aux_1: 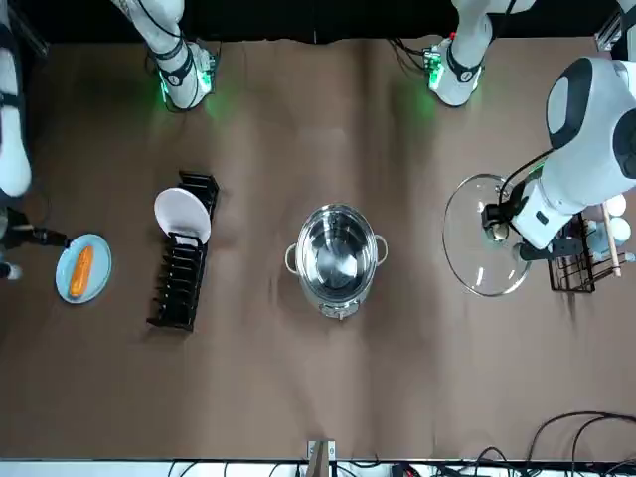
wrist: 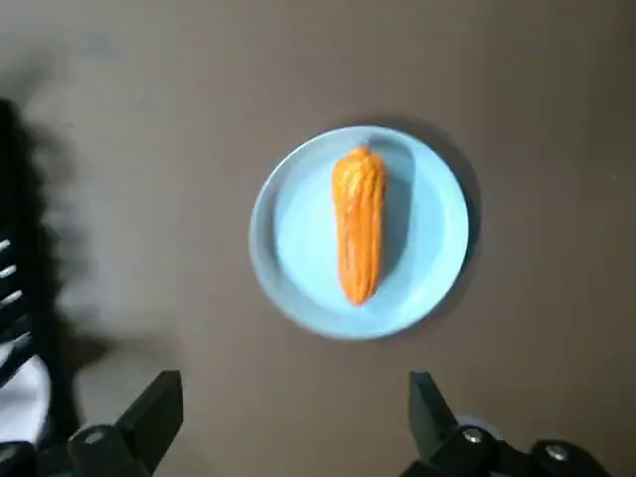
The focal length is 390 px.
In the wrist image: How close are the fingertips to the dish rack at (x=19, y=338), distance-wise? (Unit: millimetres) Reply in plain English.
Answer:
It's 307 millimetres.
